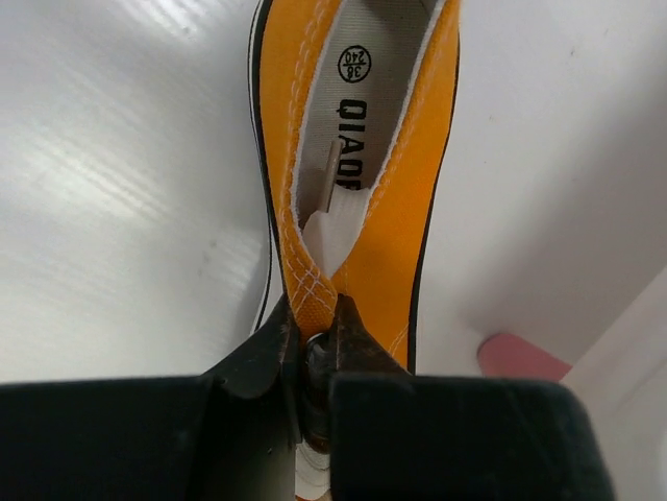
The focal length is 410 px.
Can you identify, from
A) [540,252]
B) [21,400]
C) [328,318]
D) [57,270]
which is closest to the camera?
[21,400]

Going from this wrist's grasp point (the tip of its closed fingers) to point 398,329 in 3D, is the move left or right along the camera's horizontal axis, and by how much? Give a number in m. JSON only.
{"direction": "right", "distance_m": 0.029}

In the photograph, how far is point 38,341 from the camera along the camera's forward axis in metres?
0.17

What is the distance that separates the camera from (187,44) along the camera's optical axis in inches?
5.33

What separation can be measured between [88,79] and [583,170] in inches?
8.48

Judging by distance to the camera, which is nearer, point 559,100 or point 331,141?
point 331,141

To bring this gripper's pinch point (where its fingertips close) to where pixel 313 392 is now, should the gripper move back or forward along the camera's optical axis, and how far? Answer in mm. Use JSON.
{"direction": "back", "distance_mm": 44}

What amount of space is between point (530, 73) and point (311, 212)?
0.12 metres

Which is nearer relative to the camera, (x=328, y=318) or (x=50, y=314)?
(x=328, y=318)

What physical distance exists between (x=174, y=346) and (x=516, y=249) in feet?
0.57

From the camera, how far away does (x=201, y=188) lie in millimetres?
156

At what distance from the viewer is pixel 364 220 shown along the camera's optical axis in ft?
0.41

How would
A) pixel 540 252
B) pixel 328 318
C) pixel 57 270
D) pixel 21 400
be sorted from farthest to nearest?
pixel 540 252 → pixel 57 270 → pixel 328 318 → pixel 21 400

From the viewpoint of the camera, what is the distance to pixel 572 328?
24.6cm

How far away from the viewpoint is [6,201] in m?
0.14

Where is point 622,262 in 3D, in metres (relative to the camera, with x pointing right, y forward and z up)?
(0.166, 0.234, -0.004)

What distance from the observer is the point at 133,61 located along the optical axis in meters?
0.13

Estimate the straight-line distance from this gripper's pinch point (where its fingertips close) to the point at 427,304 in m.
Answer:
0.08

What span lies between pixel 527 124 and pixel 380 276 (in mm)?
106

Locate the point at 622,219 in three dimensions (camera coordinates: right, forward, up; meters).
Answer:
(0.156, 0.220, 0.020)

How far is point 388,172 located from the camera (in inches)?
4.84

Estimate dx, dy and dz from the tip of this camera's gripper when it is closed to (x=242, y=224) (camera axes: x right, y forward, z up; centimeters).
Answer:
(-3.2, 1.6, 2.9)

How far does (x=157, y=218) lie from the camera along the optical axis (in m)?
0.16

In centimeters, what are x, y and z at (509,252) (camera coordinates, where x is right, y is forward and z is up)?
(8.9, 20.9, 0.2)

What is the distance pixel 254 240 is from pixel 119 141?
0.06 meters

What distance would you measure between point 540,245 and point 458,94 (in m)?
0.10

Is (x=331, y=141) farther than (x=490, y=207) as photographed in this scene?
No
